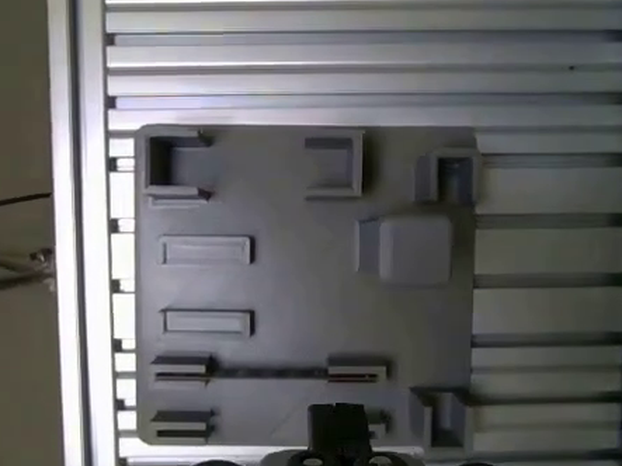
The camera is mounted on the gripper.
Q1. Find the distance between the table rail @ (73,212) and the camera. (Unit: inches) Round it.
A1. ~14 inches

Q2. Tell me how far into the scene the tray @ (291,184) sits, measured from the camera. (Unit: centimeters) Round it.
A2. ~36 centimeters

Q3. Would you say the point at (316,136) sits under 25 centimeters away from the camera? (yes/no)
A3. no

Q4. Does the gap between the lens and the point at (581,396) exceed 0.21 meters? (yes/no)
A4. yes

